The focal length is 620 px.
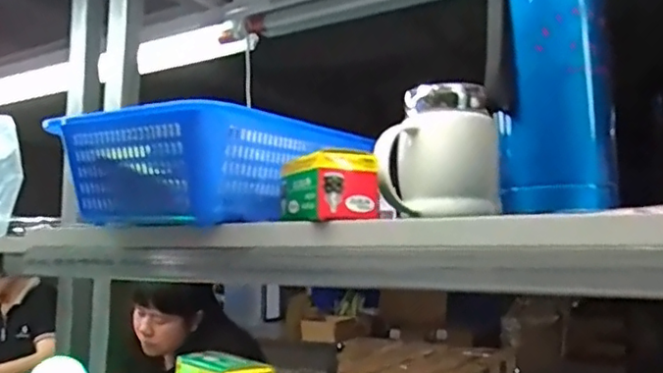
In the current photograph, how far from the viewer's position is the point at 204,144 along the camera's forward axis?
19.79 inches

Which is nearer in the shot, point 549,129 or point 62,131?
point 549,129

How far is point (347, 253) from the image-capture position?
452mm

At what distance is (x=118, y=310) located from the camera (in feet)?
5.150

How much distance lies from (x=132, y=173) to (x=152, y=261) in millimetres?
94

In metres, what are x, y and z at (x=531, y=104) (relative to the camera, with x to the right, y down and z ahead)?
(0.134, -0.055, 0.417)

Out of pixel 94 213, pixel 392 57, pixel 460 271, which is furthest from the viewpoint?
pixel 392 57

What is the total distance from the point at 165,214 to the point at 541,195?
30.9 cm

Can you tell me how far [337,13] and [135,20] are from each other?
1.062ft

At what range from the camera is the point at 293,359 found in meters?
2.171

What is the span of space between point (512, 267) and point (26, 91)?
1372 mm

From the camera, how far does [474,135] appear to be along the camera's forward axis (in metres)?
0.513

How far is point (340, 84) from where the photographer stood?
57.72 inches

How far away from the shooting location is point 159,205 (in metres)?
0.532

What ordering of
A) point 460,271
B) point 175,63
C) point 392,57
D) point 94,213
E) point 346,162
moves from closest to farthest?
point 460,271, point 346,162, point 94,213, point 175,63, point 392,57

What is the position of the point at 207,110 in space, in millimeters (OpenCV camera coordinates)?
(-100, -61, 498)

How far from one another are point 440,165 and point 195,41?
701mm

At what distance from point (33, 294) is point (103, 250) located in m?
1.975

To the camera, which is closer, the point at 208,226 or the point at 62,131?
the point at 208,226

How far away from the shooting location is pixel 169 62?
1.129 metres

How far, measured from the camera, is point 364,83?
147.8 cm

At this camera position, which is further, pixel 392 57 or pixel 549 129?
pixel 392 57

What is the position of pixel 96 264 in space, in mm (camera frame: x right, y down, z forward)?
(-230, 76, 607)
